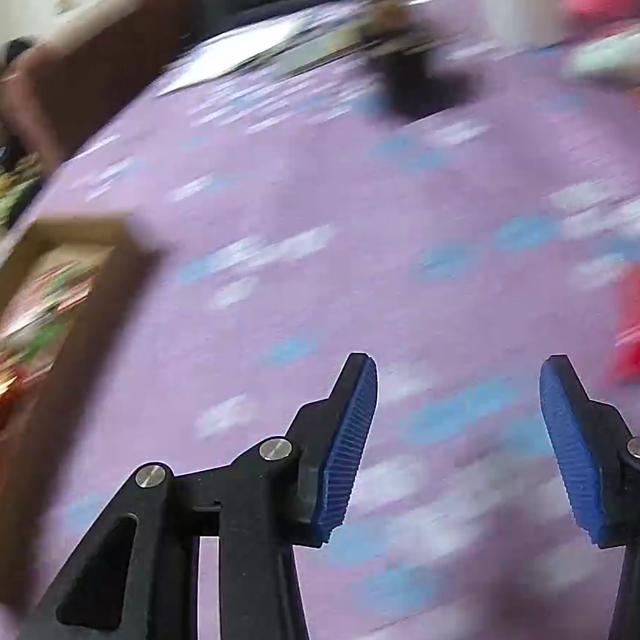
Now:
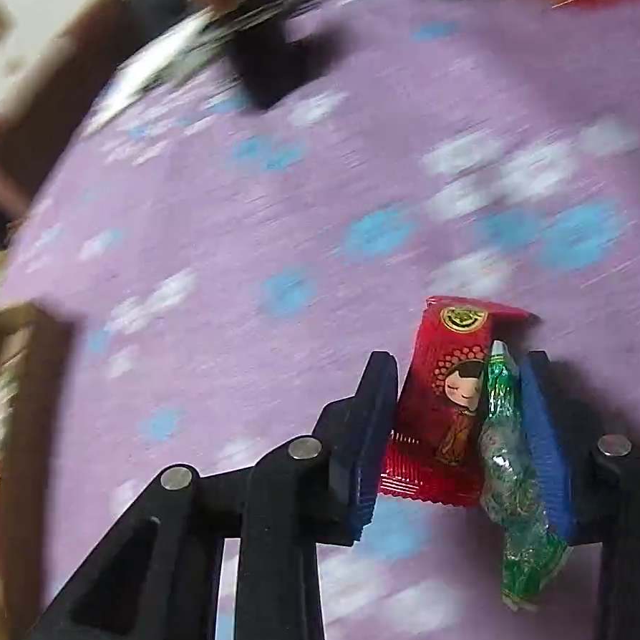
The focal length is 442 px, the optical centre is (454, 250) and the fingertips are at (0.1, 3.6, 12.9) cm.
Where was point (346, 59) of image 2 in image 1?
[483, 101]
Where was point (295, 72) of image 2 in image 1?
[434, 99]
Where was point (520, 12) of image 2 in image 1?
[625, 104]
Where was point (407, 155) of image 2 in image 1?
[549, 185]
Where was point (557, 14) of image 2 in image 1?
out of view
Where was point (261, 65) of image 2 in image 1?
[413, 84]
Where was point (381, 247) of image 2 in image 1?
[527, 244]
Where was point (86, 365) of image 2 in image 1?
[173, 291]
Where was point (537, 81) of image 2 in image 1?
out of view
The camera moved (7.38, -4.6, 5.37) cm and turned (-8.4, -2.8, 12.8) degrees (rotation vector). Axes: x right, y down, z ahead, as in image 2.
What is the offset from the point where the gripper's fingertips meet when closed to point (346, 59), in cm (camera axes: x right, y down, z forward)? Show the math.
Same point in image 1: (483, 101)
Lens distortion: too large to triangulate
Depth by eye: about 25.7 cm
Right of the camera: about -6.9 cm
Down from the camera: about -12.1 cm
Offset = (right, down, depth) - fingertips = (-6.9, -12.1, 25.7) - (0.1, 3.6, 12.9) = (-7.0, -15.7, 12.8) cm
Between the fingers? no
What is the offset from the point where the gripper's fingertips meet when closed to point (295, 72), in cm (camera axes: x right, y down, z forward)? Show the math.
Same point in image 1: (434, 99)
Lens distortion: too large to triangulate
Depth by eye: about 25.2 cm
Right of the camera: about -10.1 cm
Down from the camera: about -11.3 cm
Offset = (right, down, depth) - fingertips = (-10.1, -11.3, 25.2) - (0.1, 3.6, 12.9) = (-10.2, -14.9, 12.3) cm
Between the fingers? no
